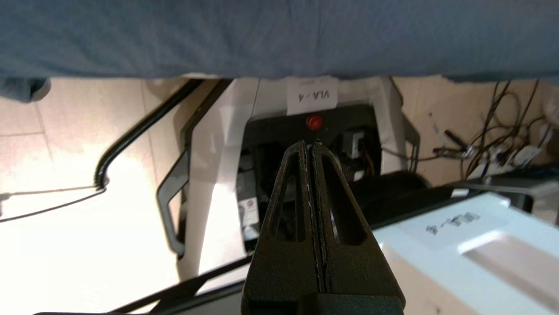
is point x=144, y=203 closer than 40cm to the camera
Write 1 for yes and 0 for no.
0
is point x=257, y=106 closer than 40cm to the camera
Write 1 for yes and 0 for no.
0
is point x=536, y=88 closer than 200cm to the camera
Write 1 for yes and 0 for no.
1
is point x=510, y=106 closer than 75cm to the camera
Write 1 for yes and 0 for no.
0
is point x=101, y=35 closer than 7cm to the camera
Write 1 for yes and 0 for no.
0
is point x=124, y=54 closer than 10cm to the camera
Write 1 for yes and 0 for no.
0
